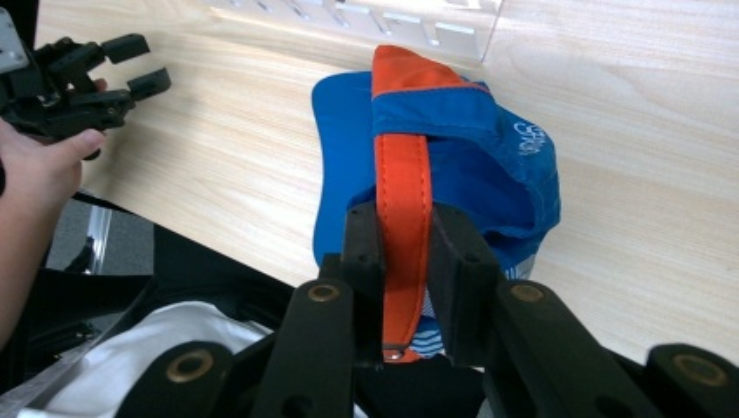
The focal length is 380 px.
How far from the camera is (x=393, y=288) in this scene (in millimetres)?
113

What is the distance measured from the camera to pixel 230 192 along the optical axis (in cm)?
40.0

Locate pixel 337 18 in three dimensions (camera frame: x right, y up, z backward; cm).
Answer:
(-2.6, 15.6, -30.8)

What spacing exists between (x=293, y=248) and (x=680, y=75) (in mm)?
338

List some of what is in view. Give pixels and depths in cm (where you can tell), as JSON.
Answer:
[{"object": "blue cap", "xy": [471, 166]}, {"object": "table", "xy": [628, 129], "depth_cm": 27.0}]

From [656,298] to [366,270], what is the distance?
29.1 centimetres

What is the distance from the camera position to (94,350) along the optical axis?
15.79 inches

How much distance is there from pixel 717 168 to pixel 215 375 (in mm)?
329

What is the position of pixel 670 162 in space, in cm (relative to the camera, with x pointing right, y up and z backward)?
(21.1, 3.2, -26.3)

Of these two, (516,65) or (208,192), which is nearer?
(516,65)

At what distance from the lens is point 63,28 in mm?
469

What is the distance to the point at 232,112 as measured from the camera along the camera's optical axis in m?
0.391

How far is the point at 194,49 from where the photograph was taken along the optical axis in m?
0.403

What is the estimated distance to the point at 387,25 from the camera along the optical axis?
284mm

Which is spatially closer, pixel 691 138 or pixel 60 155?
pixel 691 138

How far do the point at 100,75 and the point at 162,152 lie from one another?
0.136 metres

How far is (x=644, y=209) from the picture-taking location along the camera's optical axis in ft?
0.887

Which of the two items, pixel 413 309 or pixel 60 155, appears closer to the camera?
pixel 413 309
